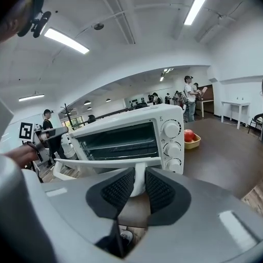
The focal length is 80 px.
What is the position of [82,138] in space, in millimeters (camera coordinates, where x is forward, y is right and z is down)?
(326, -222, 34)

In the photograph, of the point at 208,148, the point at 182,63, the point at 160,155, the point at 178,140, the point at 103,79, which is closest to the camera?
the point at 178,140

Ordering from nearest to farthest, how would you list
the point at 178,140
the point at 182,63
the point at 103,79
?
the point at 178,140
the point at 182,63
the point at 103,79

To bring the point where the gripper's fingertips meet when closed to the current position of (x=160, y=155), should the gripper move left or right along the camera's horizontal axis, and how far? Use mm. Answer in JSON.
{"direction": "right", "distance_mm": 82}

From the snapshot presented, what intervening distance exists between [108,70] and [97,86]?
768 millimetres

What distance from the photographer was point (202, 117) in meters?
2.572

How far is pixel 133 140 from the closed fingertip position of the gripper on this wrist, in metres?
0.146

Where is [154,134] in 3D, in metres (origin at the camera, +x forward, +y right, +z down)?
(0.214, 0.067, 0.008)

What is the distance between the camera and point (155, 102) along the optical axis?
420.0cm

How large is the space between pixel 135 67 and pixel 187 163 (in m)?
3.130

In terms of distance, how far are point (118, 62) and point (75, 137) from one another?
3288 millimetres

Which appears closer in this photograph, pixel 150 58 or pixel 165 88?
pixel 150 58

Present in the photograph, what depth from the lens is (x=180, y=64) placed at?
6.034ft

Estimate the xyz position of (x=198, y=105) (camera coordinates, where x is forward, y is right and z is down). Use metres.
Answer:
(3.473, 4.014, -1.605)

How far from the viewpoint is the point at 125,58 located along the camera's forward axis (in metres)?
2.204

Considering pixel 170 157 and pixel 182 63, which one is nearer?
pixel 170 157

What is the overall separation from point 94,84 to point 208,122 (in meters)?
3.783

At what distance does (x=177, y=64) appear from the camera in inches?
74.25

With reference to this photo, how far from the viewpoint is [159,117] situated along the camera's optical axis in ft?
0.598

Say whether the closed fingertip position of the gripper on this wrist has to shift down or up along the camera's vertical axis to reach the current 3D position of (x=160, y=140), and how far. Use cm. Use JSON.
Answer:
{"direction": "up", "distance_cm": 2.6}

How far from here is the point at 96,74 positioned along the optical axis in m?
2.646

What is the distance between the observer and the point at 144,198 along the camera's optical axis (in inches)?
8.80

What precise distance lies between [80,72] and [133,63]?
2408mm

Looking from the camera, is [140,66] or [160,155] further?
[140,66]

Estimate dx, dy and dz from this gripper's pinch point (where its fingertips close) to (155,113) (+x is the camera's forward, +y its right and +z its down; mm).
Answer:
(73, 52, -96)

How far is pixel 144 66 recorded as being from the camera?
2.200 metres

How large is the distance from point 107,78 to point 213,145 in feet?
11.420
